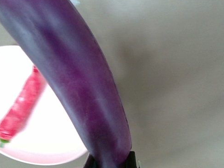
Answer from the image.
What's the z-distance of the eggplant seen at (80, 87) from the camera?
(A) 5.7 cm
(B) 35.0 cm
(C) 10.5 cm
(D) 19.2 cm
C
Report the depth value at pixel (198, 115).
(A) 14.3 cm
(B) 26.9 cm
B
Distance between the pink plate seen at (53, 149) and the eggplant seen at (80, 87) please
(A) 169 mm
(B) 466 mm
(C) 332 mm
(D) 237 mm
D
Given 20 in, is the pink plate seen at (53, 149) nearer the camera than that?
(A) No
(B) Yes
B
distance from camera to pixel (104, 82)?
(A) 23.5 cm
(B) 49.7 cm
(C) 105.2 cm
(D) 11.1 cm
D
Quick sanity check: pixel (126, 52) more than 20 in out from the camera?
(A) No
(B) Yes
A
